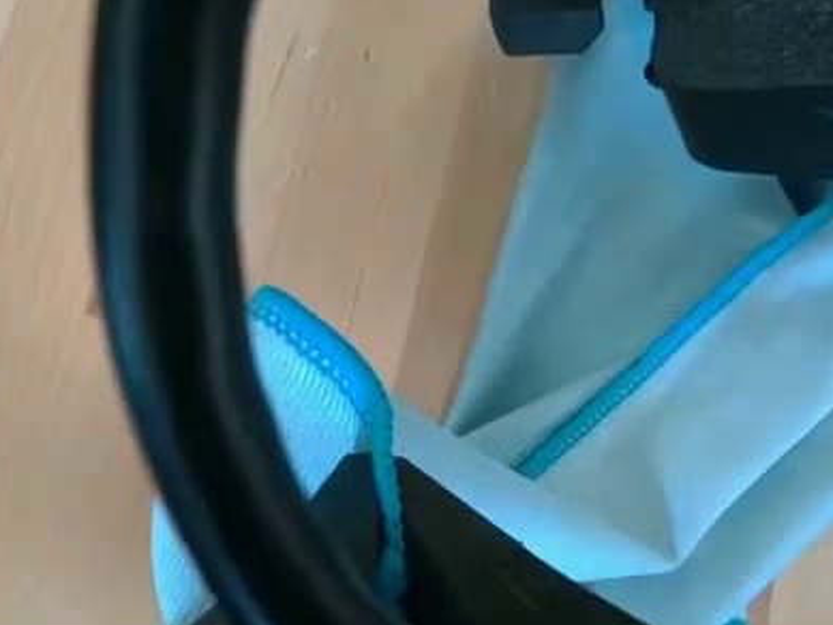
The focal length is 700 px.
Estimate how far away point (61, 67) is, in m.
0.206
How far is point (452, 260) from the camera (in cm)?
21.7
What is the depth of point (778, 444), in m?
0.209
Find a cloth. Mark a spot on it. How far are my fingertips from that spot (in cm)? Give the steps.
Where the fingertips would meet: pixel (386, 494), depth ≈ 10.9 cm
Cloth: pixel (733, 354), depth ≈ 20.9 cm
Ahead = object depth − fingertip depth = 20.9 − 10.9 = 10.0 cm
Right of the fingertips ≈ 11.5 cm
Down from the fingertips ≈ -2.5 cm
Straight-line distance = √(ahead² + right² + down²) = √(10.0² + 11.5² + (-2.5)²) = 15.4 cm
